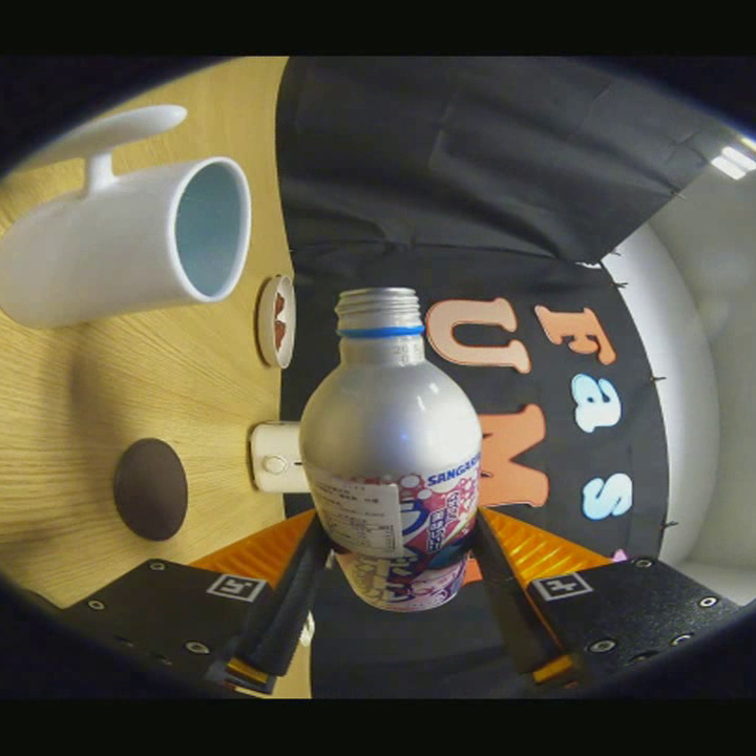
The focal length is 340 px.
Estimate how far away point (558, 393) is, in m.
0.952
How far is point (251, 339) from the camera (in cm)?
50.2
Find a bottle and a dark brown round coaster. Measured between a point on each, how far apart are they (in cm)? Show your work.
Bottle: pixel (389, 426), depth: about 9.9 cm
Dark brown round coaster: pixel (146, 486), depth: about 18.7 cm
Gap across the image: about 18.4 cm
Depth gap = 18.7 - 9.9 = 8.8 cm
Straight-line distance = sqrt(gap across the image^2 + depth gap^2) = sqrt(18.4^2 + 8.8^2) = 20.4 cm
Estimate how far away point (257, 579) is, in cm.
7.8
